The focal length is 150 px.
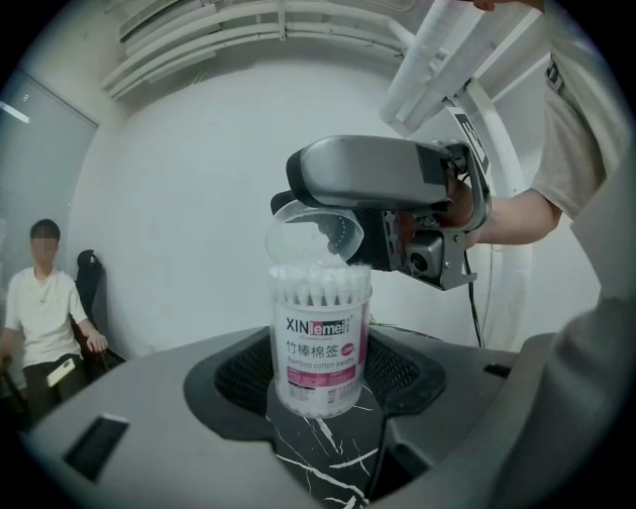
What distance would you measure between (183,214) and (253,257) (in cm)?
53.3

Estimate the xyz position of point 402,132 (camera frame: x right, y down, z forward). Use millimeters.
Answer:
(610, -878, 847)

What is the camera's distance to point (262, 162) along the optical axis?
756 mm

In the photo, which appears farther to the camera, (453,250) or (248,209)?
(248,209)

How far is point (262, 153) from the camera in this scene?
757mm

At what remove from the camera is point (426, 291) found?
0.84 m

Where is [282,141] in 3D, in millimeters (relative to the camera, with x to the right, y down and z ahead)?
(-209, -663, 766)

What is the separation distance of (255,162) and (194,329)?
1.06m

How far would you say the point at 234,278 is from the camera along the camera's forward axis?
742mm

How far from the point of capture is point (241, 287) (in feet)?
2.44

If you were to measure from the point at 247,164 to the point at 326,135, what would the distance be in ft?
1.63

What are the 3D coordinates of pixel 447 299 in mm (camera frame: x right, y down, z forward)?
(901, 314, 858)

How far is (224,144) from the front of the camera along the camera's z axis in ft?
2.42

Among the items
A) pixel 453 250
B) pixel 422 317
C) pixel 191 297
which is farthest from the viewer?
pixel 422 317

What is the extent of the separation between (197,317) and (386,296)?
1.10 metres

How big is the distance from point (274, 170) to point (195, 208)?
0.51 metres

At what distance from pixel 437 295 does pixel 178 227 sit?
66.29 inches

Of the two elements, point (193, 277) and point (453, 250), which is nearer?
point (453, 250)

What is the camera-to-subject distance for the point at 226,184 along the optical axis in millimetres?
739

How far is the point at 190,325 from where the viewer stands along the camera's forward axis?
0.71 meters

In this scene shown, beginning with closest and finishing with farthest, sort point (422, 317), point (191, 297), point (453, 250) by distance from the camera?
point (453, 250) → point (191, 297) → point (422, 317)

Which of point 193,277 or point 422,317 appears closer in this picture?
point 193,277

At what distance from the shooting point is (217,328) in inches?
28.70
